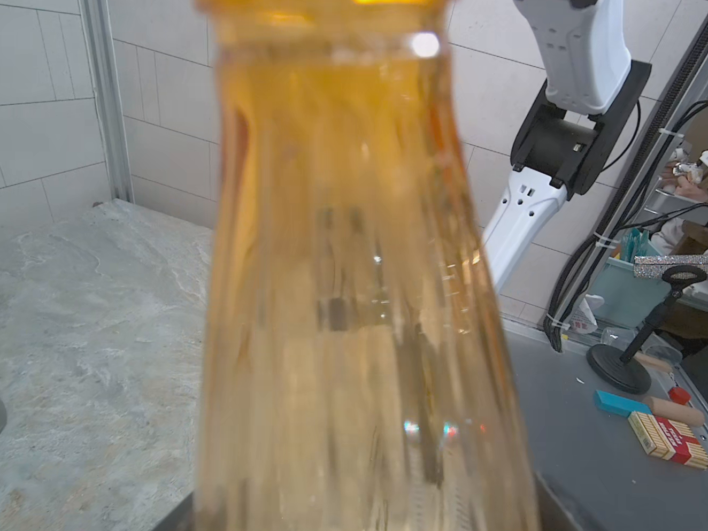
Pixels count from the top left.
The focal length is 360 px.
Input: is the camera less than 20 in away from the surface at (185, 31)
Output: Nope
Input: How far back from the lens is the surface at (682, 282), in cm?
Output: The surface at (682, 282) sits about 57.0 cm away.
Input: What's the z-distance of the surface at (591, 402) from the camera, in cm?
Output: 58.8 cm.
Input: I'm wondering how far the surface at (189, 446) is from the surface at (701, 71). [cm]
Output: roughly 84.3 cm
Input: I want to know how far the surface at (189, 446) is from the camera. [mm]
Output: The camera is 412 mm from the surface at (189, 446).
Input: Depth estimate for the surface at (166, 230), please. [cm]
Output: About 76.3 cm from the camera.
